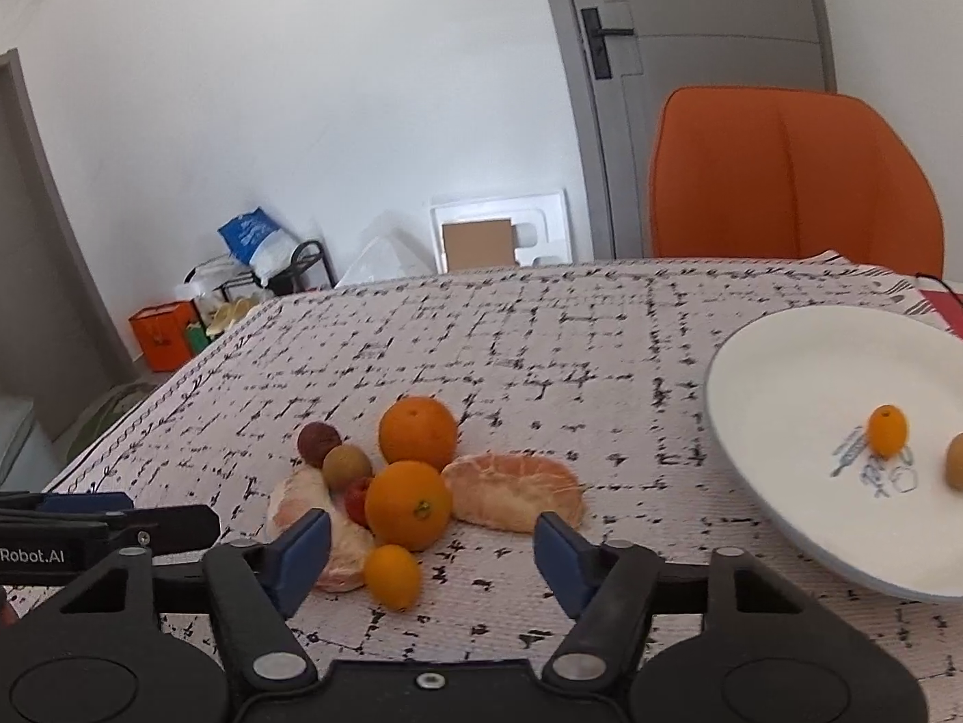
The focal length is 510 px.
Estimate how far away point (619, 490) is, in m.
0.220
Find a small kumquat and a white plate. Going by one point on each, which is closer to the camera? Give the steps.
Small kumquat: pixel (393, 576), depth ≈ 19.3 cm
White plate: pixel (793, 384), depth ≈ 22.3 cm
Depths: 19.3 < 22.3
Closer: small kumquat
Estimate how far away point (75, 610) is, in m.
0.063
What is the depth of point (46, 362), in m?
2.086
